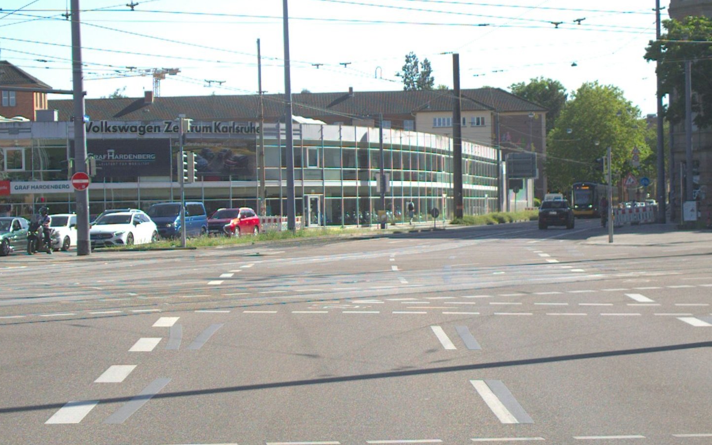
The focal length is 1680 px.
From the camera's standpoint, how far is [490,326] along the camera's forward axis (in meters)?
21.3

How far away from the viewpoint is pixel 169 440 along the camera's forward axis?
37.7 feet

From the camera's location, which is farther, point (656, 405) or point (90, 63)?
point (90, 63)

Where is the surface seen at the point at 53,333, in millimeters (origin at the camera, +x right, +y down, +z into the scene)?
(-3591, 1310, 19883)

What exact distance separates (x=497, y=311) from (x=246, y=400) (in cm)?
998

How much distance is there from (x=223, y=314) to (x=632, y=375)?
27.8 feet

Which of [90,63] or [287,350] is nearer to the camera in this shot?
[287,350]

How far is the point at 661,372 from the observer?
1621 cm

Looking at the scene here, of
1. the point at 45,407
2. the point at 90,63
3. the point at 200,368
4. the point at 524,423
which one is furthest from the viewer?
the point at 90,63

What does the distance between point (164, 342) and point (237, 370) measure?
2745 millimetres

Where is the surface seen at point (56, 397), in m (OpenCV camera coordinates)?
(-2.50, 1.45, 13.97)

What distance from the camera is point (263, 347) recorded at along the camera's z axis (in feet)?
60.6

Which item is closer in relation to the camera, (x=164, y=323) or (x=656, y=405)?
(x=656, y=405)

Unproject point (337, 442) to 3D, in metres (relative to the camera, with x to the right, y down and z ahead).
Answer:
(-0.13, 1.48, 11.40)

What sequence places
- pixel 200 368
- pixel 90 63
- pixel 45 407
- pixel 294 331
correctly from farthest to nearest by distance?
1. pixel 90 63
2. pixel 294 331
3. pixel 200 368
4. pixel 45 407

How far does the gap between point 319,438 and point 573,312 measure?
12296 millimetres

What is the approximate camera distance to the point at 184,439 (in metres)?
11.4

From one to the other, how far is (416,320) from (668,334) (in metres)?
3.49

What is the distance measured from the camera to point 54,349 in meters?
18.1

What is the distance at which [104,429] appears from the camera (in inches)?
476

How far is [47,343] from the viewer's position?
1883 cm

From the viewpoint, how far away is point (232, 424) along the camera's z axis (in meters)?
12.4

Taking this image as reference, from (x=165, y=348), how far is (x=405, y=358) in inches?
109
